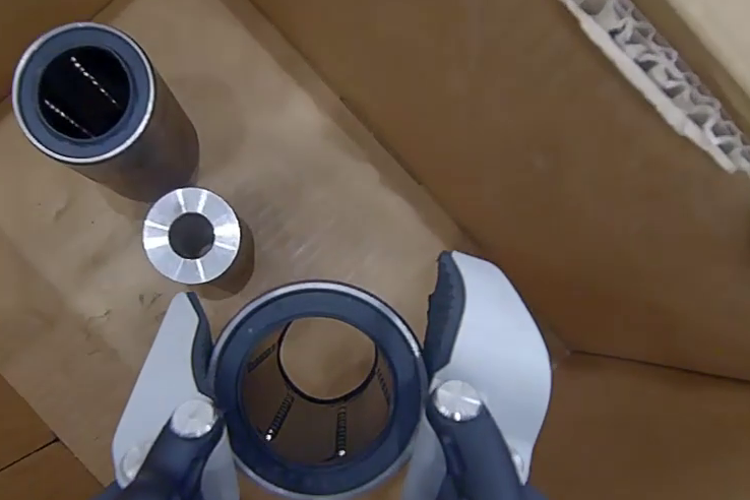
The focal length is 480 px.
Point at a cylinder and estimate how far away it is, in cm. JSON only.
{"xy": [89, 97], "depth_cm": 18.9}
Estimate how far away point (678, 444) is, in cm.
13.9
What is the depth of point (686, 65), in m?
0.091
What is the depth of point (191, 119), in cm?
23.7
